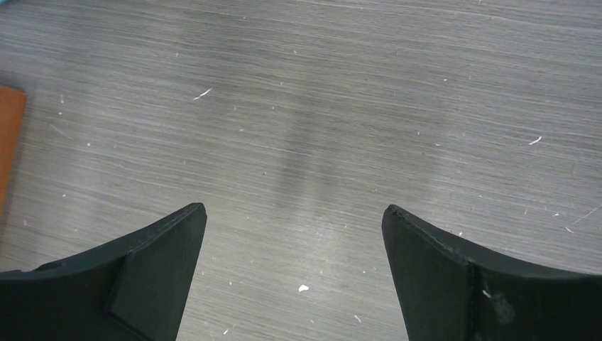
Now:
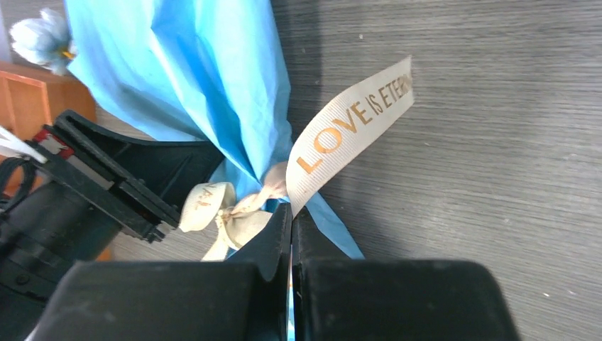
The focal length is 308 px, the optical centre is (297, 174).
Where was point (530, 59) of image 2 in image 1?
[357, 138]
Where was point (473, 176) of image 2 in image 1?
[329, 199]
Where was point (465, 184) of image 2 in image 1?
[324, 203]
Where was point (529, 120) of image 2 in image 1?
[356, 169]
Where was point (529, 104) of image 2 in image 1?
[357, 161]
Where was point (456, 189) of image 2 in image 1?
[320, 206]
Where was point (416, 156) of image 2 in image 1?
[298, 184]
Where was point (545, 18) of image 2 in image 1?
[364, 119]
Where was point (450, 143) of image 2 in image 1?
[318, 178]
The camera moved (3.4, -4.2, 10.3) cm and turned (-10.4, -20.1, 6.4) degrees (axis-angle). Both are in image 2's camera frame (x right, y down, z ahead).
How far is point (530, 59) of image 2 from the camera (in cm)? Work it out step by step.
In image 1: (357, 138)
Lens distortion: small
Corrected for the turn = (357, 138) rotated by (10.4, 20.1, -6.4) degrees = (480, 54)
Disparity in x = 480 - 530 = -50 px
Pixels from centre = 480 - 297 = 183 px
Depth = (focal length × move right - pixels from centre × move ahead) / disparity = (308 × 3.4 - 183 × 10.3) / (-50) = (1047.2 - 1884.9) / (-50) = -837.7 / (-50) = 16.8 cm
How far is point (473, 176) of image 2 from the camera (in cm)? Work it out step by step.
In image 1: (329, 199)
Lens distortion: small
Corrected for the turn = (329, 199) rotated by (10.4, 20.1, -6.4) degrees = (447, 131)
Disparity in y = 131 - 176 = -45 px
Pixels from centre = 131 - 174 = -43 px
Depth = (focal length × move down - pixels from centre × move ahead) / disparity = (308 × (-4.2) - (-43) × 10.3) / (-45) = (-1293.6 - (-442.9)) / (-45) = -850.7 / (-45) = 18.9 cm
